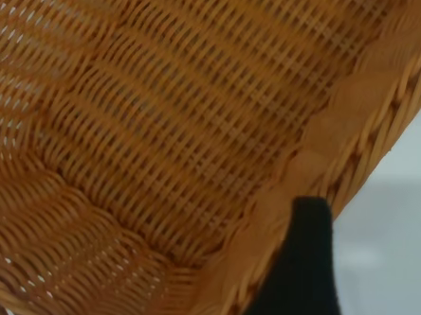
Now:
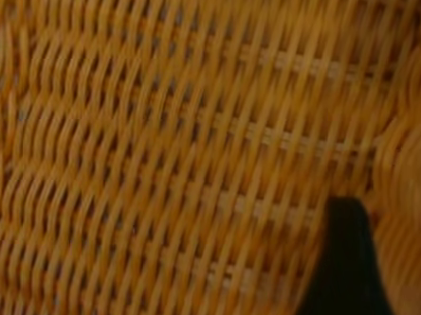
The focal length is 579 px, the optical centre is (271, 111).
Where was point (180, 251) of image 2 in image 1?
[176, 142]
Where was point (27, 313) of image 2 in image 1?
[63, 152]
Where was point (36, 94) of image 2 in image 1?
[128, 27]
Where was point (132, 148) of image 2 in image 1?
[173, 75]
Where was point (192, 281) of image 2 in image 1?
[176, 162]
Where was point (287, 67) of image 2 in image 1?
[278, 60]
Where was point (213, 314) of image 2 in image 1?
[181, 185]
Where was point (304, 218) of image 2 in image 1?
[255, 145]
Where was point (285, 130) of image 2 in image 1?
[263, 94]
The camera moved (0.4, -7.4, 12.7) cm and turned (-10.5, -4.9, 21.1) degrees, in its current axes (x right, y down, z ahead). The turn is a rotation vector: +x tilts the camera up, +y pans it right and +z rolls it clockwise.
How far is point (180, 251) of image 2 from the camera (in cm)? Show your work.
Match in image 1: (176, 142)
Lens distortion: small
With the camera's turn undone = (176, 142) rotated by (10.5, 4.9, -21.1) degrees = (223, 61)
Disparity in y = 61 - 251 = -190 px
Pixels from centre = 61 - 111 = -50 px
Depth = (focal length · move down - pixels from centre · move ahead) / disparity = (579 · (-7.4) - (-50) · 12.7) / (-190) = (-4284.6 - (-635)) / (-190) = -3649.6 / (-190) = 19.2 cm
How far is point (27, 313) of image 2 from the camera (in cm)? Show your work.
Match in image 1: (63, 152)
Lens distortion: small
With the camera's turn undone = (63, 152) rotated by (10.5, 4.9, -21.1) degrees = (126, 109)
Disparity in y = 109 - 313 = -204 px
Pixels from centre = 109 - 111 = -2 px
Depth = (focal length · move down - pixels from centre · move ahead) / disparity = (579 · (-7.4) - (-2) · 12.7) / (-204) = (-4284.6 - (-25.4)) / (-204) = -4259.2 / (-204) = 20.9 cm
